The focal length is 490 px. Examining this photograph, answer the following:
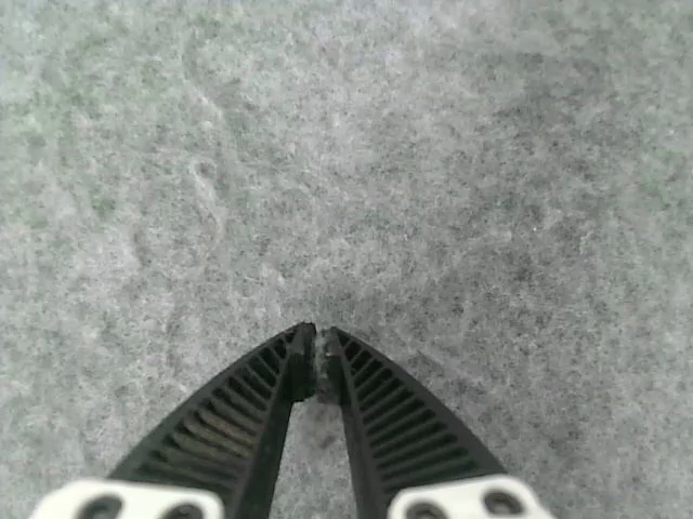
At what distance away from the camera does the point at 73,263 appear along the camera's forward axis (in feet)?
0.470

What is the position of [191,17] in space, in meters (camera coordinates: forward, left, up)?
(0.155, 0.052, 0.077)

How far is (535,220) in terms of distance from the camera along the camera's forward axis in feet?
0.479

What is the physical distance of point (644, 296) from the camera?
0.467 ft

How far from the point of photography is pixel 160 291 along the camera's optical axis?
0.142 m

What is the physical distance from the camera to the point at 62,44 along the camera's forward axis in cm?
15.3

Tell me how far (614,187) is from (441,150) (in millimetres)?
53

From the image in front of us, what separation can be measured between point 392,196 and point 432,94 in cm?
3.5

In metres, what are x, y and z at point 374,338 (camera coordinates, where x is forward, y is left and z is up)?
(0.141, -0.005, -0.023)

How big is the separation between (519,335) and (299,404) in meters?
0.066

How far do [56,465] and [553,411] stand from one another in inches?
5.47

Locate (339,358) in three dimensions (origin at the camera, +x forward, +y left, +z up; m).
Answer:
(0.118, 0.004, -0.024)

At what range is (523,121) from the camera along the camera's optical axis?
0.151 metres

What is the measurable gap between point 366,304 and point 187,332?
0.170 ft

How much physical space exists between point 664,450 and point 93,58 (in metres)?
0.204

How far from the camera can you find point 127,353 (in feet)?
0.457

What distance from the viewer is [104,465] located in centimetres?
13.5

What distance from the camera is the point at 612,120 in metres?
0.151
